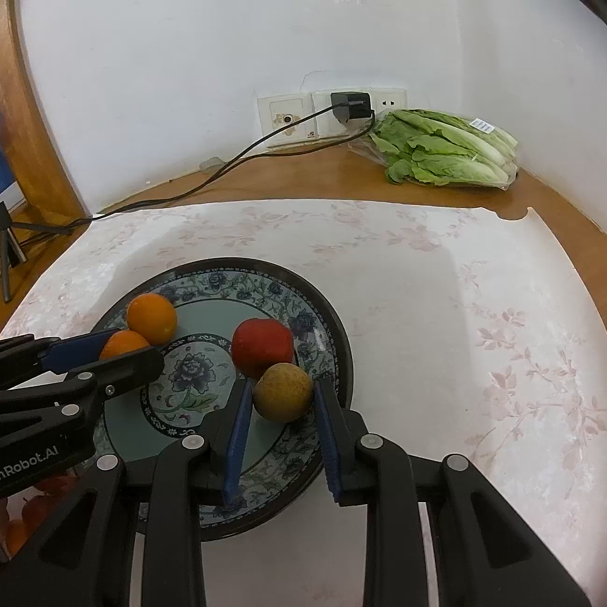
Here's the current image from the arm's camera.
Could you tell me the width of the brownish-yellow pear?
around 2.5 centimetres
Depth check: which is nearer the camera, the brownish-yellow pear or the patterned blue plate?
the brownish-yellow pear
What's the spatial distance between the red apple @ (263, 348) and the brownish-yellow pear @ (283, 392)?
around 2.6 centimetres
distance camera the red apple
around 13.3 centimetres
